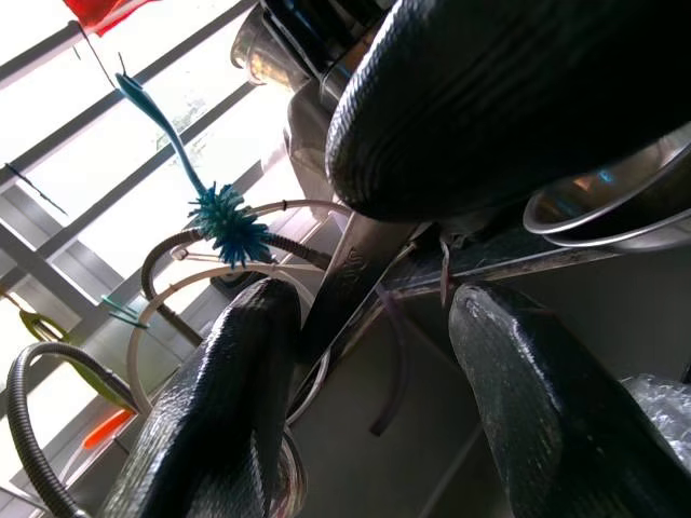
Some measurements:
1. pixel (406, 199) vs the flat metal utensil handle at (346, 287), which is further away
flat metal utensil handle at (346, 287)
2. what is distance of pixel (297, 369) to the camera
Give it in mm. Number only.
100
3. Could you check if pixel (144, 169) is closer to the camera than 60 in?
yep
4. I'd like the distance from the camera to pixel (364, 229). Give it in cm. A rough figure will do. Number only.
9
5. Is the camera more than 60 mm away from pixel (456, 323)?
yep
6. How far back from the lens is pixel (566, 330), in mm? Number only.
69
